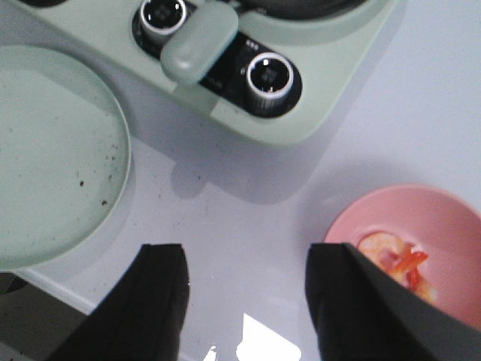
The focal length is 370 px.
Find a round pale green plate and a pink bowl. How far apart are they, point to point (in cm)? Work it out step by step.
Round pale green plate: at (65, 142), depth ≈ 31.0 cm
Pink bowl: at (423, 214), depth ≈ 28.4 cm
Gap across the image ≈ 29.2 cm
Depth gap = 31.0 - 28.4 = 2.6 cm
Straight-line distance = √(gap across the image² + depth gap²) = √(29.2² + 2.6²) = 29.3 cm
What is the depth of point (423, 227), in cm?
29.3
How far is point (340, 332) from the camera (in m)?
0.08
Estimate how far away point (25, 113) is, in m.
0.31
